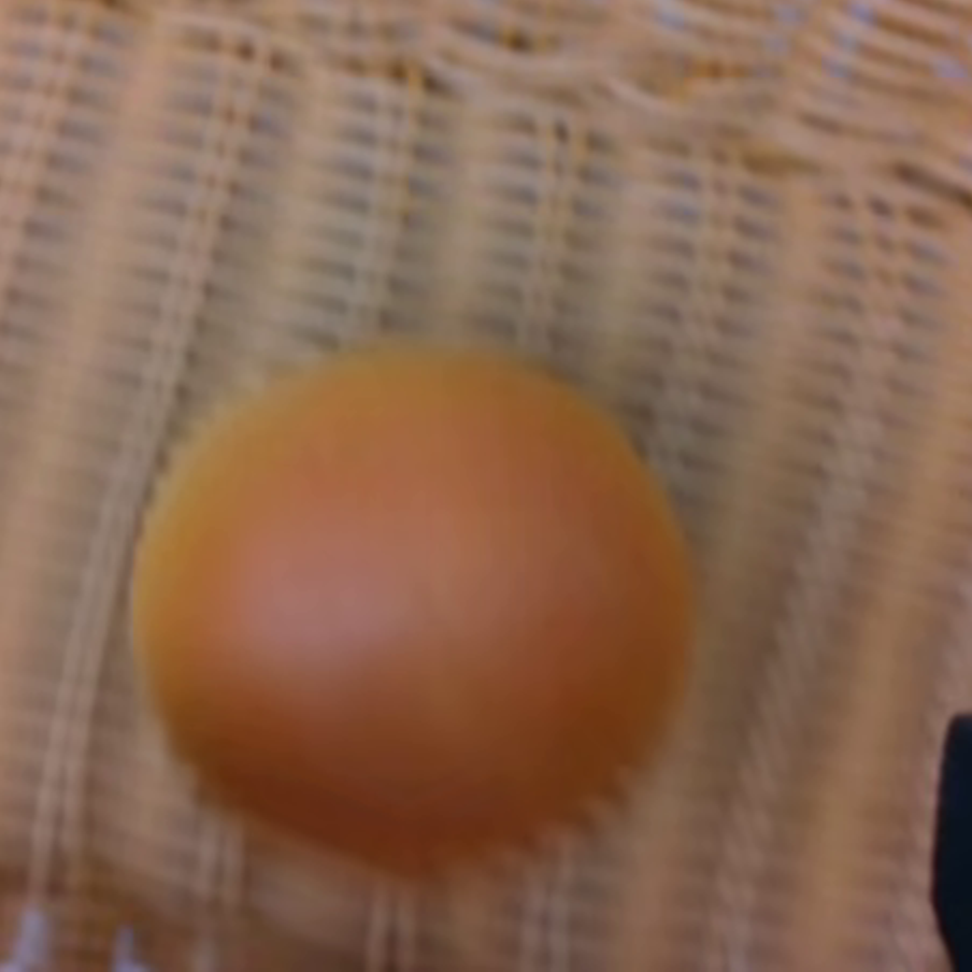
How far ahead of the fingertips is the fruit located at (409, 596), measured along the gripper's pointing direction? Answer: 3.0 cm.
